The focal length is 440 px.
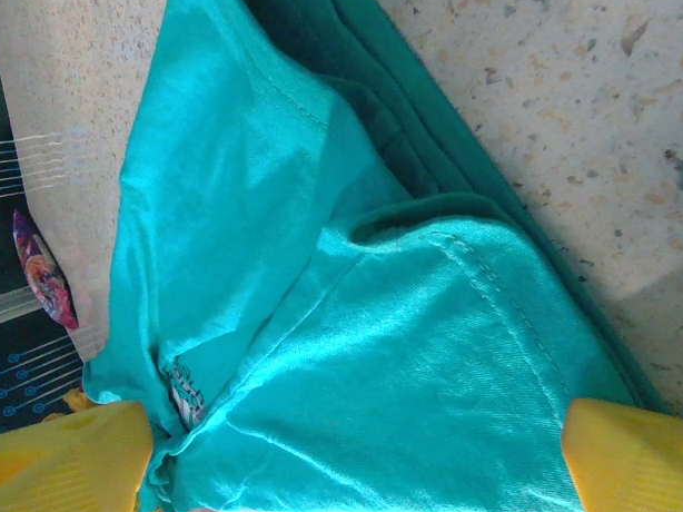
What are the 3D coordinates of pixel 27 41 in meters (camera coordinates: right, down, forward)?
(-0.245, -0.167, 0.342)

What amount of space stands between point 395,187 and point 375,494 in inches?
4.98

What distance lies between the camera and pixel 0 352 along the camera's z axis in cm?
82.6

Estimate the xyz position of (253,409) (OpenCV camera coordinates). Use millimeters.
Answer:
(-48, 83, 236)

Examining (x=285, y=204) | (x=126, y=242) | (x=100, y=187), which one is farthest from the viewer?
(x=100, y=187)

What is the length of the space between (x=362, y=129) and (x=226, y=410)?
21.1 centimetres

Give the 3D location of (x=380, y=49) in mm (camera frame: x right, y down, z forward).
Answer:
(10, -51, 108)

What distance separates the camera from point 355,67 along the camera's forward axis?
0.370 feet

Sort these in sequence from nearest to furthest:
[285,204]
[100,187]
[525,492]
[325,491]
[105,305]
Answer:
[525,492], [285,204], [325,491], [100,187], [105,305]

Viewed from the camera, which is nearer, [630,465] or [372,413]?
[630,465]

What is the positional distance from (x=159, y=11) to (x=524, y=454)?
0.694 ft

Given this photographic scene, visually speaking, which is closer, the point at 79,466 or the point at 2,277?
the point at 79,466

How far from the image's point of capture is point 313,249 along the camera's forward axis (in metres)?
0.15

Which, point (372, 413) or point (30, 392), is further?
point (30, 392)

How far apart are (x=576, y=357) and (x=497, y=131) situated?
2.09 inches

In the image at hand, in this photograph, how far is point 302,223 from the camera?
0.480 ft

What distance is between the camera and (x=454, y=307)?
0.12 meters

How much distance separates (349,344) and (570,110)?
10.0cm

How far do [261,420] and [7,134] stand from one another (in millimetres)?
555

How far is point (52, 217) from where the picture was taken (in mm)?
525

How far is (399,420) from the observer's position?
15.0cm

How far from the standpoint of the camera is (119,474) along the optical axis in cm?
8.3

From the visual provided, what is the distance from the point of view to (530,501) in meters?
0.12
